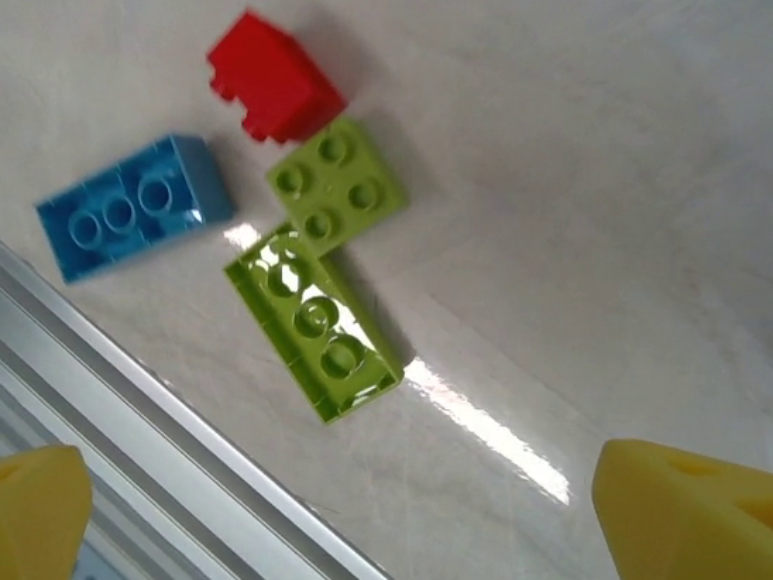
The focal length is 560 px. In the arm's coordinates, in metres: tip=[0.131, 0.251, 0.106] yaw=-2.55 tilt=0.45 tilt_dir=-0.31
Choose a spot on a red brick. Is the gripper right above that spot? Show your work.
Red brick: at (274, 76)
Where the gripper would land: (422, 337)
Gap right in the picture: about -0.037 m
Gap up in the picture: about 0.080 m
Picture right, in the arm's axes = (cos(yaw), sin(yaw)) = (cos(-2.55), sin(-2.55)) = (-0.830, -0.558)
Picture up, in the arm's axes = (-sin(yaw), cos(yaw)) = (0.558, -0.830)
Move = gap right * picture right + gap up * picture up = -0.037 * (-0.830, -0.558) + 0.080 * (0.558, -0.830) = (0.075, -0.046) m
Goal = tip + move = (0.131, 0.251) + (0.075, -0.046) = (0.206, 0.205) m
Length of the move = sqrt(0.075^2 + (-0.046)^2) = 0.088 m
Lined up (within 0.02 m)? 0.088 >= 0.02, so no
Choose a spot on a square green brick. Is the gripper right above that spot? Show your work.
Square green brick: at (335, 185)
Where the gripper would land: (422, 337)
Gap right in the picture: about -0.023 m
Gap up in the picture: about 0.049 m
Picture right, in the arm's axes = (cos(yaw), sin(yaw)) = (cos(-2.55), sin(-2.55)) = (-0.830, -0.558)
Picture up, in the arm's axes = (-sin(yaw), cos(yaw)) = (0.558, -0.830)
Move = gap right * picture right + gap up * picture up = -0.023 * (-0.830, -0.558) + 0.049 * (0.558, -0.830) = (0.046, -0.028) m
Goal = tip + move = (0.131, 0.251) + (0.046, -0.028) = (0.177, 0.223) m
Length of the move = sqrt(0.046^2 + (-0.028)^2) = 0.054 m
Lined up (within 0.02 m)? 0.054 >= 0.02, so no
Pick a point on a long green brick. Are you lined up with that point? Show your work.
Long green brick: at (312, 322)
Where the gripper would land: (422, 337)
Gap right in the picture: about -0.035 m
Gap up in the picture: about 0.005 m
Picture right, in the arm's axes = (cos(yaw), sin(yaw)) = (cos(-2.55), sin(-2.55)) = (-0.830, -0.558)
Picture up, in the arm's axes = (-sin(yaw), cos(yaw)) = (0.558, -0.830)
Move = gap right * picture right + gap up * picture up = -0.035 * (-0.830, -0.558) + 0.005 * (0.558, -0.830) = (0.032, 0.015) m
Goal = tip + move = (0.131, 0.251) + (0.032, 0.015) = (0.163, 0.266) m
Length of the move = sqrt(0.032^2 + 0.015^2) = 0.035 m
Lined up (within 0.02 m)? 0.035 >= 0.02, so no
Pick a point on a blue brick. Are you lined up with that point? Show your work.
Blue brick: at (133, 205)
Where the gripper would land: (422, 337)
Gap right in the picture: about -0.093 m
Gap up in the picture: about 0.044 m
Picture right, in the arm's axes = (cos(yaw), sin(yaw)) = (cos(-2.55), sin(-2.55)) = (-0.830, -0.558)
Picture up, in the arm's axes = (-sin(yaw), cos(yaw)) = (0.558, -0.830)
Move = gap right * picture right + gap up * picture up = -0.093 * (-0.830, -0.558) + 0.044 * (0.558, -0.830) = (0.102, 0.015) m
Goal = tip + move = (0.131, 0.251) + (0.102, 0.015) = (0.233, 0.266) m
Length of the move = sqrt(0.102^2 + 0.015^2) = 0.103 m
Lined up (within 0.02 m)? 0.103 >= 0.02, so no
